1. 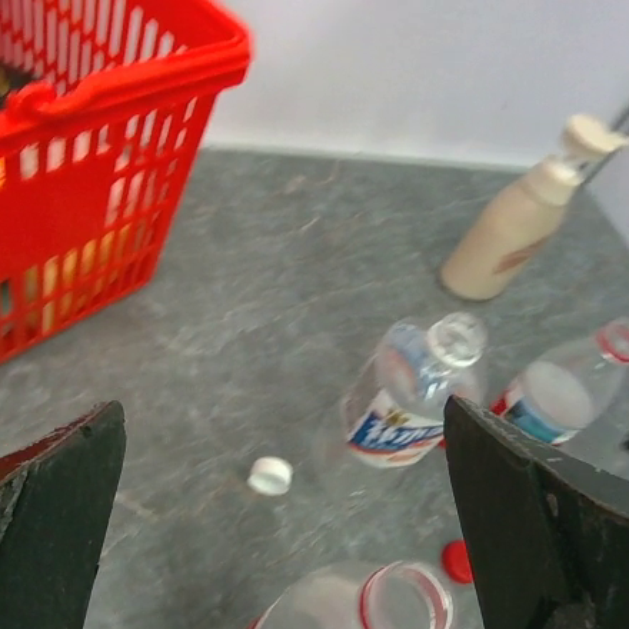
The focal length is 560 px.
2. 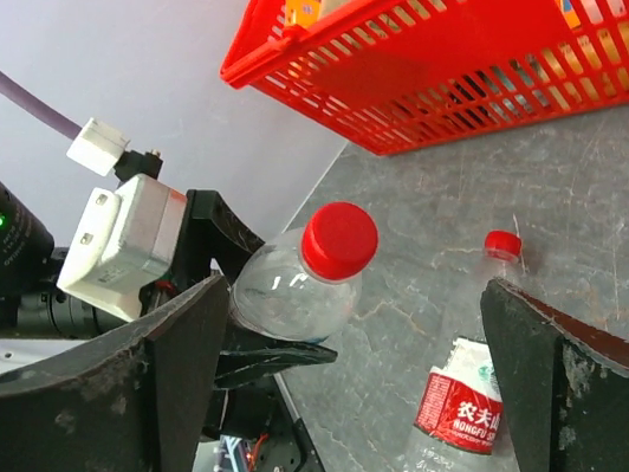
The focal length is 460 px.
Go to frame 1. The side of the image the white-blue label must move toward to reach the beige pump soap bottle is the right.
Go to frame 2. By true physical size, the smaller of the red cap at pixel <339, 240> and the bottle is the red cap.
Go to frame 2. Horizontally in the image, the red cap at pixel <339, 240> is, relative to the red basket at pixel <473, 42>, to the left.
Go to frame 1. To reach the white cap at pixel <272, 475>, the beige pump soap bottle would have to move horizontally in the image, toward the left.
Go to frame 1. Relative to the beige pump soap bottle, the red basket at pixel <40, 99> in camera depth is closer.
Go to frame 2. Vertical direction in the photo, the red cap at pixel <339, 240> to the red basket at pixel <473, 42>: up.
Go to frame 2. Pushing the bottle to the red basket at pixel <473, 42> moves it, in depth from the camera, farther
